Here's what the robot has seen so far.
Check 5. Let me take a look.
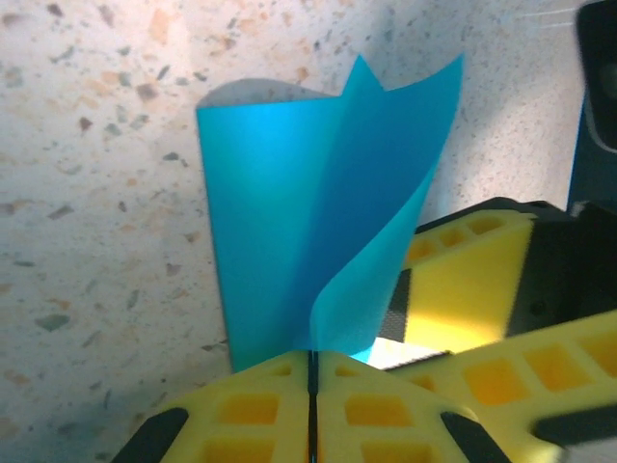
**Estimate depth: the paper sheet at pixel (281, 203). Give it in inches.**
3.6 inches.

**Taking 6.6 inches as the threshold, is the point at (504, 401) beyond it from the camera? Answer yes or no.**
No.

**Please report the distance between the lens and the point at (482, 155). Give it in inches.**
8.0 inches.

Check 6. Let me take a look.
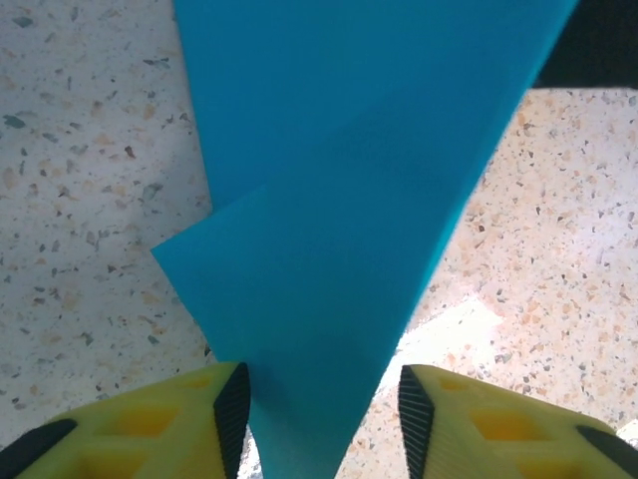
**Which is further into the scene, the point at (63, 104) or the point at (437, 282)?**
The point at (437, 282).

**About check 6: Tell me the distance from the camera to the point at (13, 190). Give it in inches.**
4.0 inches.

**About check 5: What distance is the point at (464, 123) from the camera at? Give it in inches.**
6.9 inches.

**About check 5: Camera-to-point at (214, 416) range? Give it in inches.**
2.4 inches.

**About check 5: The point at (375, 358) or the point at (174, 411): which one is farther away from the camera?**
The point at (375, 358).

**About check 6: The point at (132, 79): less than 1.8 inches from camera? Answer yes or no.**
No.

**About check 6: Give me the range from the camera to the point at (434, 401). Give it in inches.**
2.7 inches.

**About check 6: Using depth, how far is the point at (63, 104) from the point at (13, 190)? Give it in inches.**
1.0 inches.

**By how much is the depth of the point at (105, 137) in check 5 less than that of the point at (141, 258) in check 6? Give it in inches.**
1.9 inches.

